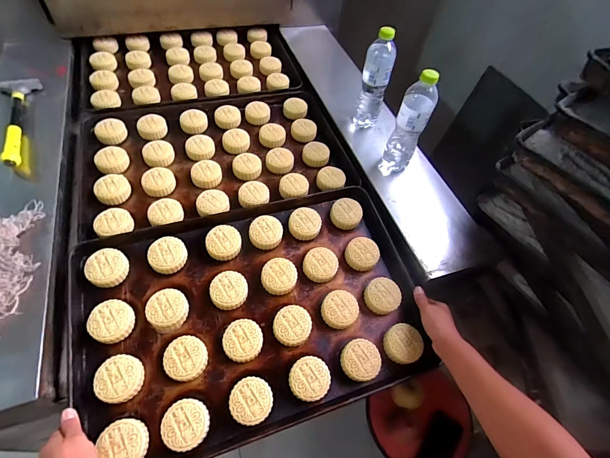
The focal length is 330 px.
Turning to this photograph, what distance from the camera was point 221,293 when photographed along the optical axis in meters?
0.583

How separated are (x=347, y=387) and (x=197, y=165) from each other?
554mm

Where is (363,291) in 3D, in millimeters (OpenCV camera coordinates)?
(116, 123, 650)

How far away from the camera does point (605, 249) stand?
0.611 m

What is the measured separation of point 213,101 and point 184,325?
0.627 meters

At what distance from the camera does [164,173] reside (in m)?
0.731

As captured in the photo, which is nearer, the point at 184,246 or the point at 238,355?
the point at 238,355

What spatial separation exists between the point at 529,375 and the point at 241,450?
97.1cm

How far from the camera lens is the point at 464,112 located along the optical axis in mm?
1324

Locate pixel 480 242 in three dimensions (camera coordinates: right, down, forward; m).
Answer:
(0.437, 0.033, 0.819)

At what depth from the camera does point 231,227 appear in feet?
2.138

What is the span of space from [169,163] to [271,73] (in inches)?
17.28

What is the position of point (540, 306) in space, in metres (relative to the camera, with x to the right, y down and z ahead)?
(0.520, 0.172, 0.725)

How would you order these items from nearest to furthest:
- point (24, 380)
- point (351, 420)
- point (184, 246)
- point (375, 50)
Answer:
point (24, 380) < point (184, 246) < point (375, 50) < point (351, 420)

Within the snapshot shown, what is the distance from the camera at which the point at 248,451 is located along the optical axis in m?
1.181

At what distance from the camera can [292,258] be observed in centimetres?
66.7

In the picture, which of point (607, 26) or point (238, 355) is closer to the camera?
point (238, 355)

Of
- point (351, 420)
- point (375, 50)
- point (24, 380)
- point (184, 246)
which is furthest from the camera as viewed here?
point (351, 420)

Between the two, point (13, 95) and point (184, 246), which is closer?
point (184, 246)

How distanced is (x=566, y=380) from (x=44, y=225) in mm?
1106

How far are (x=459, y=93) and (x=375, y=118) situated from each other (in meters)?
0.717

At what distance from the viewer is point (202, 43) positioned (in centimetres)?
106.4

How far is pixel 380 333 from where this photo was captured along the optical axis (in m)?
0.608
